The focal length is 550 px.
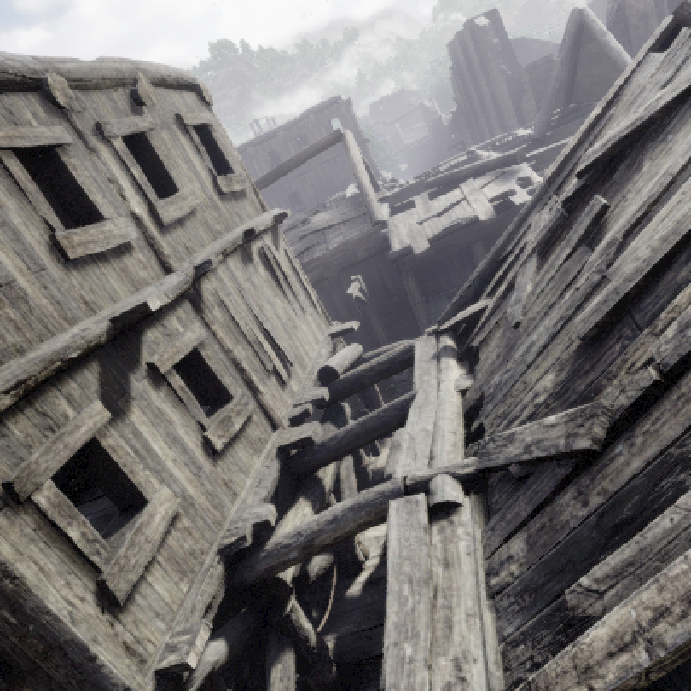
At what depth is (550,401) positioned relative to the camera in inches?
188

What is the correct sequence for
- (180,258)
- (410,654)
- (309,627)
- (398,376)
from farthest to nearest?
(398,376)
(180,258)
(309,627)
(410,654)

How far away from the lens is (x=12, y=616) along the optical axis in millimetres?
4182

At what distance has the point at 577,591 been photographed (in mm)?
3097

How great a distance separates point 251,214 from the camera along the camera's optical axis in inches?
449

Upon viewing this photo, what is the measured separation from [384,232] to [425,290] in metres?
2.54

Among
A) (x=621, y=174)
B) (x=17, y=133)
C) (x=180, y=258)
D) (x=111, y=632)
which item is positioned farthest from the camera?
(x=180, y=258)

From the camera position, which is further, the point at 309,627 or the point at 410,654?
the point at 309,627

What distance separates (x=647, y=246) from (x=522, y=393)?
177cm

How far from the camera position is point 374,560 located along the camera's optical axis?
9.38m

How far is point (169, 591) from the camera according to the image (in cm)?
545

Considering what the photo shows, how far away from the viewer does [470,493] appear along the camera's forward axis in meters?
5.25

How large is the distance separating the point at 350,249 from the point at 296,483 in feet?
39.6

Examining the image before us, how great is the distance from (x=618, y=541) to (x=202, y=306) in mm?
6570

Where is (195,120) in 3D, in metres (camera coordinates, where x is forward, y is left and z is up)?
(10.40, 2.57, 3.88)

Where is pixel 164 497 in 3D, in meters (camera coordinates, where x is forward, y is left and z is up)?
(5.89, 1.91, -1.65)

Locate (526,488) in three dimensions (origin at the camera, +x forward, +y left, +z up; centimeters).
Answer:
(425, -149, -118)

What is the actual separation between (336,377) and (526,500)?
637 centimetres

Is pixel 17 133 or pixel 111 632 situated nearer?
pixel 111 632

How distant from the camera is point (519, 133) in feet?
79.0

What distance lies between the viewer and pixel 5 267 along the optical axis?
5.60 metres

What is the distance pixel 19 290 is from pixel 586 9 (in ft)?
69.8

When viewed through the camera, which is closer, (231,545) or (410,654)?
(410,654)
